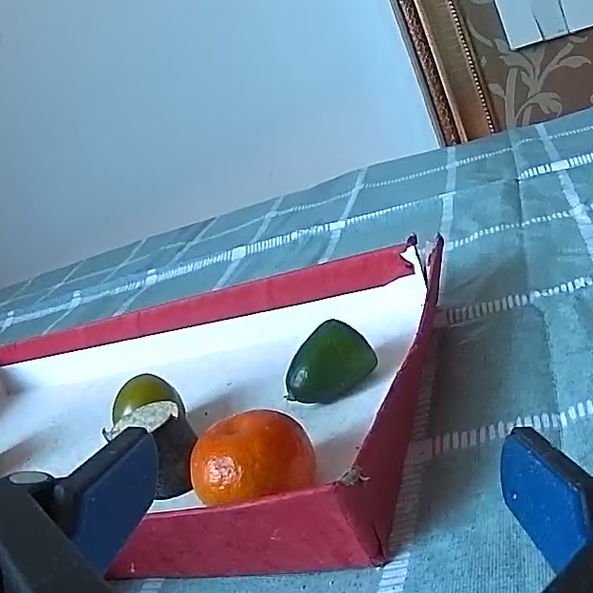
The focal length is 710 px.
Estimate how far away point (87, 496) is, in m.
0.10
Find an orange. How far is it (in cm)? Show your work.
Position in the image: (255, 453)
Edge pixels: (190, 468), (310, 442)
Span in pixels = √((310 − 190)² + (468 − 442)²) = 123 px
Actual span ≈ 4.4 cm
Distance = focal length × actual span ÷ span in pixels = 710 × 4.4 ÷ 123 = 25.4 cm
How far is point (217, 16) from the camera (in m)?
0.90
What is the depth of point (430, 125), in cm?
92.9
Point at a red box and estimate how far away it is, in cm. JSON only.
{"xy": [29, 398], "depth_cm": 43.0}
